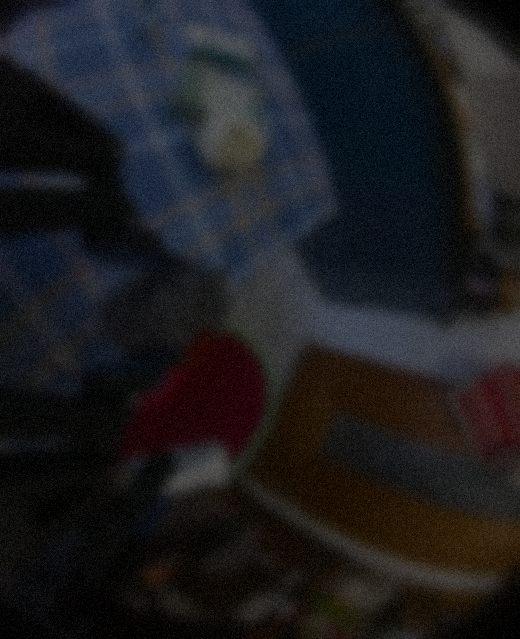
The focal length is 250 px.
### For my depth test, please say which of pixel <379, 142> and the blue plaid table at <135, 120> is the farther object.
pixel <379, 142>

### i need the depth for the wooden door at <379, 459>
85.2 centimeters

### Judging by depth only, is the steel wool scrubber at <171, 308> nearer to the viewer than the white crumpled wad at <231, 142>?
yes

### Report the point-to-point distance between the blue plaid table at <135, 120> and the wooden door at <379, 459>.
127.9 centimeters

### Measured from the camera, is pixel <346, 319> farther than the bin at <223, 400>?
yes

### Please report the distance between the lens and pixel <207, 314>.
10.9 centimeters

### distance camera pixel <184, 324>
10.4 centimeters

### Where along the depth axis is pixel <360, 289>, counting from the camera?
114.9 centimeters

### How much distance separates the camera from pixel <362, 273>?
101.9 centimeters

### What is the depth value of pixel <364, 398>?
101.8 centimeters

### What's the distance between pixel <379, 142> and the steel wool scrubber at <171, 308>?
65.6 centimeters

